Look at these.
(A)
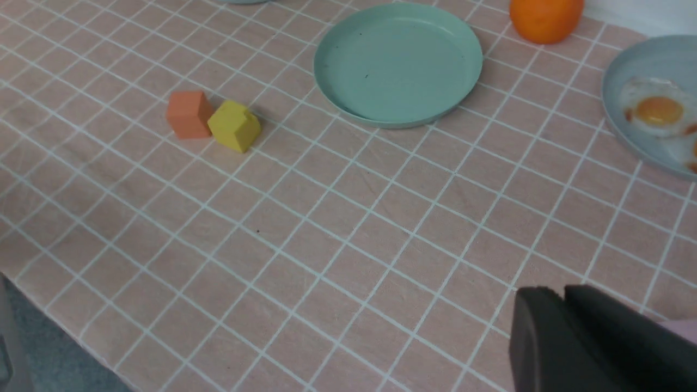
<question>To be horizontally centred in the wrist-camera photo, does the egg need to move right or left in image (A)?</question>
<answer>left</answer>
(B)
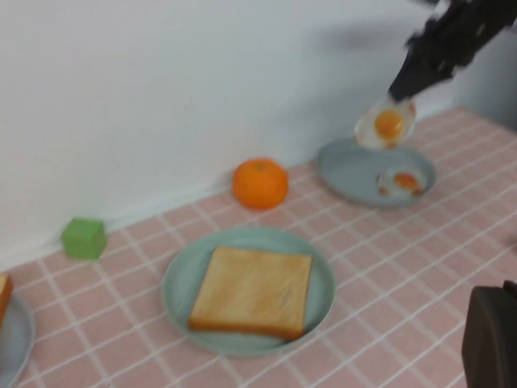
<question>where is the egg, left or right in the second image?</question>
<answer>right</answer>
